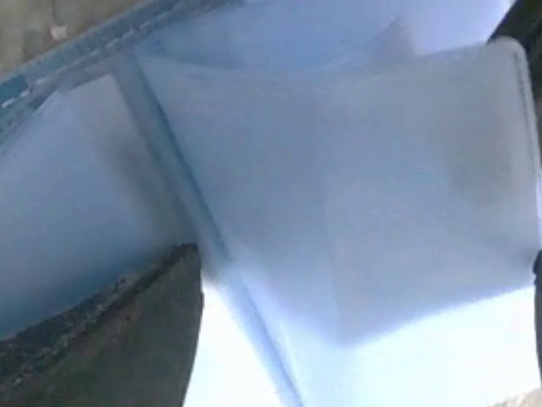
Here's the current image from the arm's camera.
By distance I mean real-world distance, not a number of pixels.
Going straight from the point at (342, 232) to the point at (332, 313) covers 2 centimetres.
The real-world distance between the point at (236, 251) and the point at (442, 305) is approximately 4 centimetres.
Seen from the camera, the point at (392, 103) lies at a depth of 12 centimetres.
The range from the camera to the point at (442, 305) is 14 centimetres.
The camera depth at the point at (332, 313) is 14 centimetres.
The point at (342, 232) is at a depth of 13 centimetres.
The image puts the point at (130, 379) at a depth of 12 centimetres.
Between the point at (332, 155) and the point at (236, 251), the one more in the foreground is the point at (332, 155).
